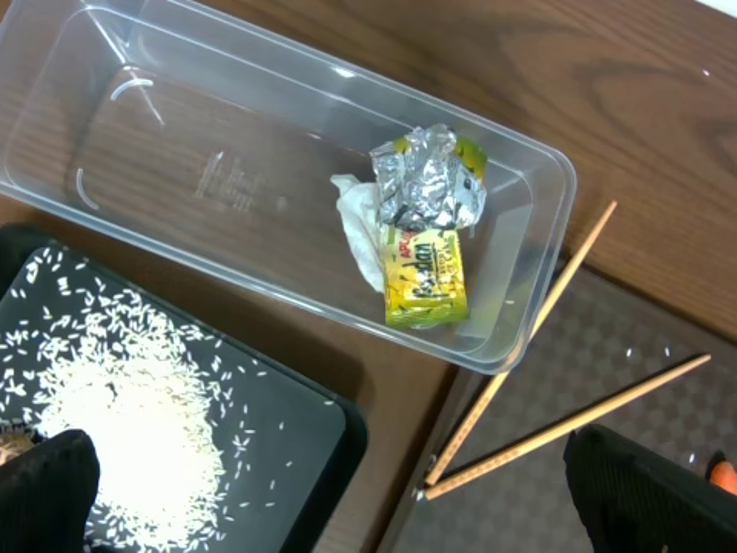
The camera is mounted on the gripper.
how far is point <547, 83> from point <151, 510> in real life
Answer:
42.6 cm
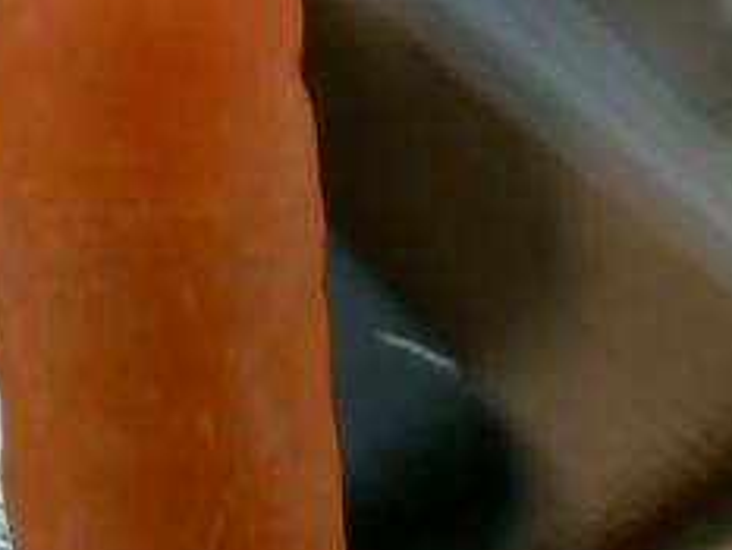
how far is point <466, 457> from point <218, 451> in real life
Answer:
16.2 cm
